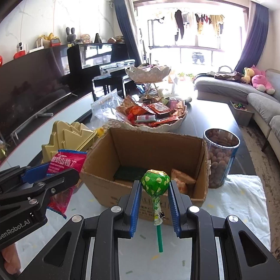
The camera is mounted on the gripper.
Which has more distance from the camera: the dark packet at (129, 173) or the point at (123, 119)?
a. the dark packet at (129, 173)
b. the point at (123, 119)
b
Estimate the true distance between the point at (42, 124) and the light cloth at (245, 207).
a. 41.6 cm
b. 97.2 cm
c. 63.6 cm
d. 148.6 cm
d
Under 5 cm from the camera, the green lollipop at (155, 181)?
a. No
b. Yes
a
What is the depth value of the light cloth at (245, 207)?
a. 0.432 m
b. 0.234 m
b
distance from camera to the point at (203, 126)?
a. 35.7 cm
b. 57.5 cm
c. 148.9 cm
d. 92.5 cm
b
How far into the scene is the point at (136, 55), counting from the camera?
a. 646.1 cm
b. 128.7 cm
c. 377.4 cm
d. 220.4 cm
d
